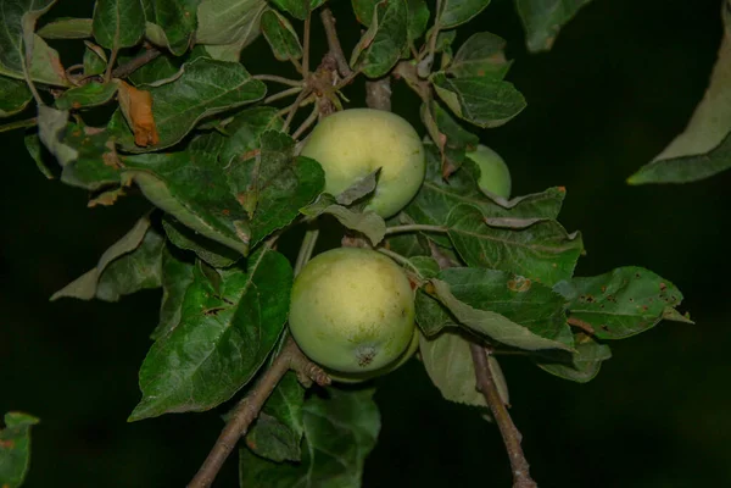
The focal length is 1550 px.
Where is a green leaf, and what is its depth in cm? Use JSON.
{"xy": [217, 337], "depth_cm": 71.1}
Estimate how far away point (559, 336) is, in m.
0.71
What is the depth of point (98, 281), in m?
0.79
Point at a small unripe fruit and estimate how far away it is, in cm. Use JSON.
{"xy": [352, 310], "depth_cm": 72.0}
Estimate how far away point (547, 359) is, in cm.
77.2
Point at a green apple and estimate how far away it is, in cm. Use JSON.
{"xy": [369, 154], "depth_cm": 74.5}
